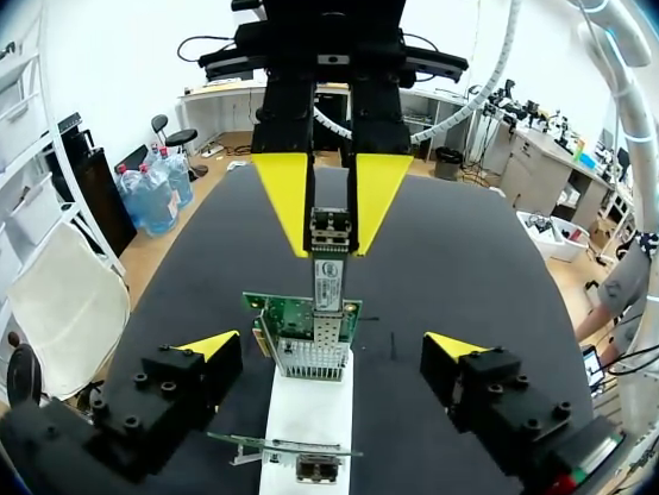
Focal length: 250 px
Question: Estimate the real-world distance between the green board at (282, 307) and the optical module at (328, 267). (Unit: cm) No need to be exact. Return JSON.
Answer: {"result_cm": 5}

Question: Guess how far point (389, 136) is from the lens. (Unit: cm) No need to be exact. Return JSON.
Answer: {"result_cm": 10}

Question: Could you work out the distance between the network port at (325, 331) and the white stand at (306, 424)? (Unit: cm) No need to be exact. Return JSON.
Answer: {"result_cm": 12}

